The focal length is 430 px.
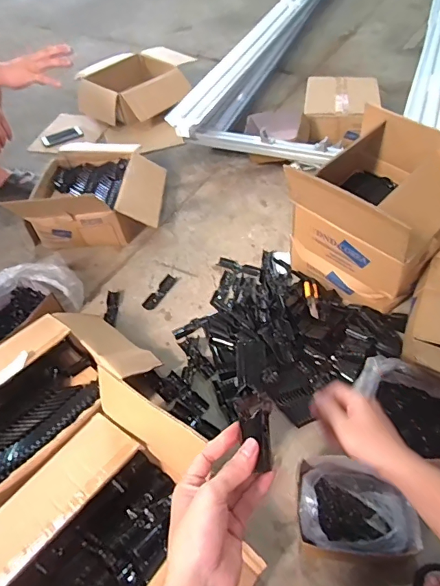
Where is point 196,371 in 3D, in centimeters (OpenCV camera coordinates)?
(-5.4, 18.6, 103.9)

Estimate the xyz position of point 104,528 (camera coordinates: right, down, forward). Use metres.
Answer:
(-0.209, 0.431, 0.824)

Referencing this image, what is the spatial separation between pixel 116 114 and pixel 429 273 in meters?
1.368

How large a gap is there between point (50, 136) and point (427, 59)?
149.8 centimetres

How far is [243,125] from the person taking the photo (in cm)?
156.1

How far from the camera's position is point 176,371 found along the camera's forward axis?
3.424 ft

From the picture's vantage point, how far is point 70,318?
1075mm

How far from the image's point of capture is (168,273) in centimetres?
126.6

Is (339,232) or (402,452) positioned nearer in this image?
(402,452)

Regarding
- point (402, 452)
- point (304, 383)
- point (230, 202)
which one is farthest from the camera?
point (230, 202)

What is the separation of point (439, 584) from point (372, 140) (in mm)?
943

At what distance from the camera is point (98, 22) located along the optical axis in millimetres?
2364

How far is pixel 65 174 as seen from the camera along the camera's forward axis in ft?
4.794

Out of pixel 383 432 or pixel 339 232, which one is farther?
pixel 339 232

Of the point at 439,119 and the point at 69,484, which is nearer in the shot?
the point at 69,484

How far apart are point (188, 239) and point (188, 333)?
36.1 cm

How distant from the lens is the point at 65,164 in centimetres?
151.1

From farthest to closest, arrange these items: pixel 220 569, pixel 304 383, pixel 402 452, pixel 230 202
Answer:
pixel 230 202, pixel 304 383, pixel 402 452, pixel 220 569

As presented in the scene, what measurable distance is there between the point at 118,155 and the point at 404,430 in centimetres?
121.1

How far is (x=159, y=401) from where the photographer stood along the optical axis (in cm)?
100.0

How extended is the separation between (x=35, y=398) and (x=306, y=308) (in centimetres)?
64.7

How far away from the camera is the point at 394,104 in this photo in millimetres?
1634

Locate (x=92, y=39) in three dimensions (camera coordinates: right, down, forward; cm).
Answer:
(-68.4, -138.3, 239.5)
